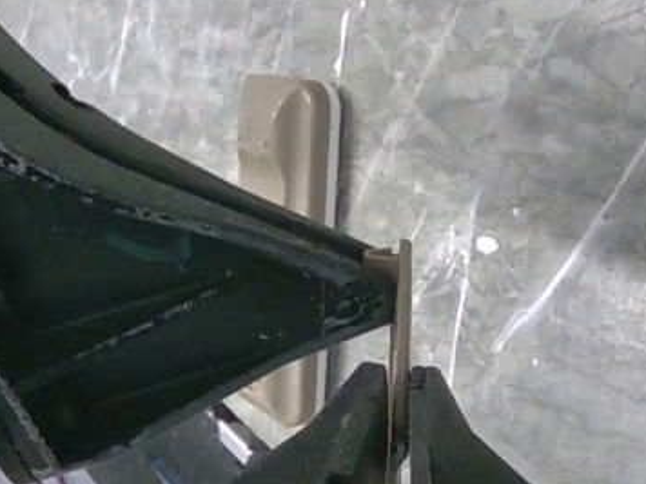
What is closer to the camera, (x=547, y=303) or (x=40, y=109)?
(x=40, y=109)

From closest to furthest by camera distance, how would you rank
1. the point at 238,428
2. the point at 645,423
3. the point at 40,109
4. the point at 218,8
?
the point at 40,109
the point at 645,423
the point at 218,8
the point at 238,428

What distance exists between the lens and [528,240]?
22.2 centimetres

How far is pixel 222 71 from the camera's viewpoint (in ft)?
1.162

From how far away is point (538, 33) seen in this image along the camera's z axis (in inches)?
8.43

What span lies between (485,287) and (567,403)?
0.143ft

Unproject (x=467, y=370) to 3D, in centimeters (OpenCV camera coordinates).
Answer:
(4.6, 4.1, 24.8)

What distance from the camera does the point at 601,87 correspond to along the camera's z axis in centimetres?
19.9

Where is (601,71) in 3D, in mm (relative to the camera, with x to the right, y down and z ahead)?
(72, -44, 198)

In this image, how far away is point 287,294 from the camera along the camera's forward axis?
0.172 meters

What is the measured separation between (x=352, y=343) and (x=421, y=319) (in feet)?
0.132

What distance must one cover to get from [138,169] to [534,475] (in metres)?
0.146

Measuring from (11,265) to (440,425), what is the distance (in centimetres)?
9.1

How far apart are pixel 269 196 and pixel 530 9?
4.75 inches

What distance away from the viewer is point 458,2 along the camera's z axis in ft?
0.778

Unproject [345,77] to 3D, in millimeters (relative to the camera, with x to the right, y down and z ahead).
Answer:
(9, -59, 285)

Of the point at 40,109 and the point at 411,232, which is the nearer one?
the point at 40,109

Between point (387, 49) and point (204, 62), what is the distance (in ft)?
0.413

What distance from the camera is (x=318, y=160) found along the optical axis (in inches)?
11.08

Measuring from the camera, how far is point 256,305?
171 millimetres

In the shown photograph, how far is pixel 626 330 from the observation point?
0.198 metres

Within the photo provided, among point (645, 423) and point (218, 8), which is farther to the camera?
point (218, 8)

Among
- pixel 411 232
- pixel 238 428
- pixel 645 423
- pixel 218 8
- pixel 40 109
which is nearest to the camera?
pixel 40 109
